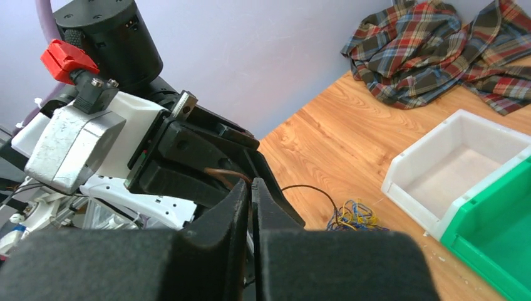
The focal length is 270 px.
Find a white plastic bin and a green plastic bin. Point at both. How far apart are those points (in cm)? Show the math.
White plastic bin: at (471, 150), depth ≈ 46.5 cm
Green plastic bin: at (487, 234), depth ≈ 37.8 cm
Difference in the image plane ≈ 12.8 cm
Depth difference = 46.5 - 37.8 = 8.7 cm
Total distance = √(difference in the image plane² + depth difference²) = √(12.8² + 8.7²) = 15.5 cm
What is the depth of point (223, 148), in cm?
20.8
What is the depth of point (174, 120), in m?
0.177
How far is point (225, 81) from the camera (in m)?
0.729
